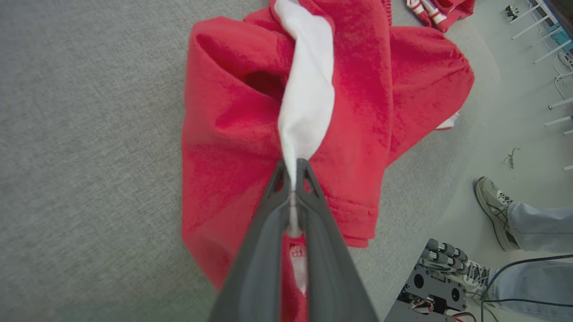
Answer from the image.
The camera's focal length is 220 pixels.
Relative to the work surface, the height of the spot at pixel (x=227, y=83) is 4 cm.
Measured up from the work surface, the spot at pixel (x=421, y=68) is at 4 cm.
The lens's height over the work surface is 13 cm.
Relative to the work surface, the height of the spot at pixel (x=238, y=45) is 5 cm.
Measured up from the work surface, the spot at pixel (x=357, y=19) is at 5 cm.
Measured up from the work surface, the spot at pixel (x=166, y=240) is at 0 cm.
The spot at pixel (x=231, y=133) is 4 cm above the work surface.
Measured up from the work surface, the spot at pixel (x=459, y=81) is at 5 cm.
